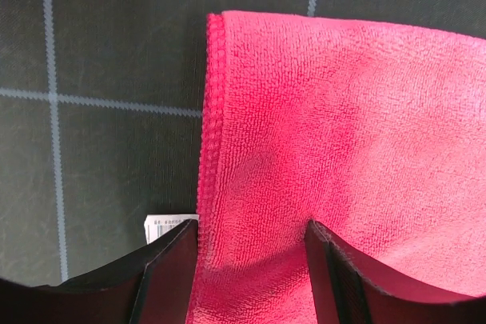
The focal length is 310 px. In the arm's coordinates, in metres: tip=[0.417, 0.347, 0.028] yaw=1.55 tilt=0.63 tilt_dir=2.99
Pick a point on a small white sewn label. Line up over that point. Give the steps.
Small white sewn label: at (157, 224)
Where the gripper would land: (251, 229)
Offset right in the picture: about -0.045 m
Offset up in the picture: about 0.001 m
Picture right, in the arm's axes = (cos(yaw), sin(yaw)) = (cos(1.55), sin(1.55)) = (0.021, 1.000)
Picture up, in the arm's axes = (-sin(yaw), cos(yaw)) = (-1.000, 0.021)
Move = offset right * picture right + offset up * picture up = -0.045 * (0.021, 1.000) + 0.001 * (-1.000, 0.021) = (-0.002, -0.045) m
New position = tip + move = (0.417, 0.347) + (-0.002, -0.045) = (0.415, 0.302) m
Distance to move = sqrt((-0.002)^2 + (-0.045)^2) = 0.045 m
Lined up before the move (within 0.02 m)? 0.045 >= 0.02, so no
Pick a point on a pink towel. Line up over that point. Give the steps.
Pink towel: at (366, 128)
Where the gripper would land: (251, 229)
Offset right in the picture: about 0.047 m
Offset up in the picture: about 0.048 m
Picture right, in the arm's axes = (cos(yaw), sin(yaw)) = (cos(1.55), sin(1.55)) = (0.021, 1.000)
Picture up, in the arm's axes = (-sin(yaw), cos(yaw)) = (-1.000, 0.021)
Move = offset right * picture right + offset up * picture up = 0.047 * (0.021, 1.000) + 0.048 * (-1.000, 0.021) = (-0.047, 0.048) m
New position = tip + move = (0.417, 0.347) + (-0.047, 0.048) = (0.370, 0.395) m
Distance to move = sqrt((-0.047)^2 + 0.048^2) = 0.067 m
Lined up before the move (within 0.02 m)? 0.067 >= 0.02, so no
